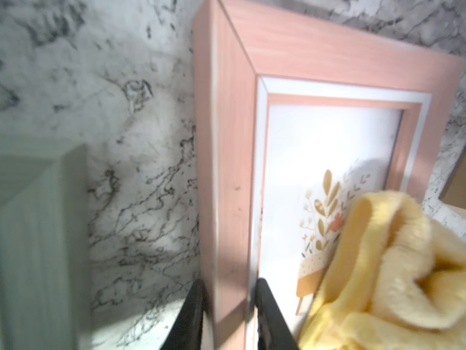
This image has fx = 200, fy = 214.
How far to the left or right of where the gripper is pointing is the rail at pixel (229, 149)? No need to be exact. Right: 2 mm
Find the offset of the bunched pale-yellow cloth at pixel (394, 271) from the fingertip point, expressed in the gripper frame. No need to be exact. Right: 78 mm, up: 10 mm and back: 0 mm
which way in the cam pic up or down so the jaws face the rail at pixel (229, 149) Up
